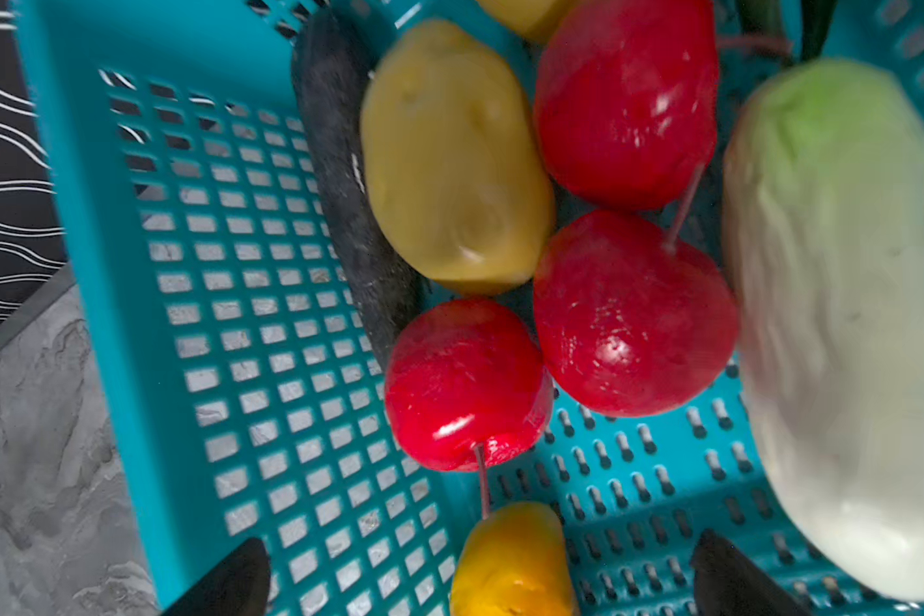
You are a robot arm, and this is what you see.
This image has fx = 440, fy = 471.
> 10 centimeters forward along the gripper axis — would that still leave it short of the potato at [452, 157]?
Nope.
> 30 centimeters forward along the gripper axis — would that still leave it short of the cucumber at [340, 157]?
Nope.
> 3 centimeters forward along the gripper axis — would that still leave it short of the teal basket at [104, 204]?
Yep.
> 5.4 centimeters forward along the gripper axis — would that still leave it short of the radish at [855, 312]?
Nope.
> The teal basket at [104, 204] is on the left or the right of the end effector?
Left.
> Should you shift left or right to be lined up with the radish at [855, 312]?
Right.
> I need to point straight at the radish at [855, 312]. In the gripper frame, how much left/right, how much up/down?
8.9 centimeters to the right, 4.1 centimeters up.
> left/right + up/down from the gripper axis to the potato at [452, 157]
0.8 centimeters to the left, 6.6 centimeters up.
